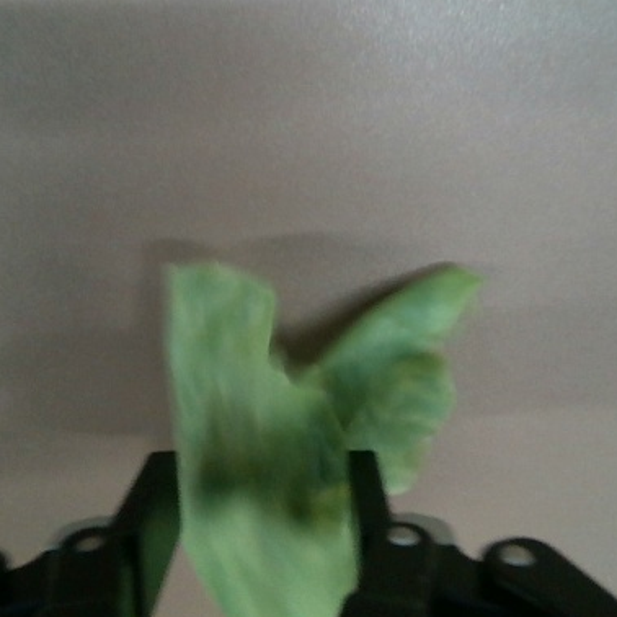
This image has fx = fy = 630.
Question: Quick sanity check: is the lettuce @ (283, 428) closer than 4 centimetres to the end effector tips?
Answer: yes

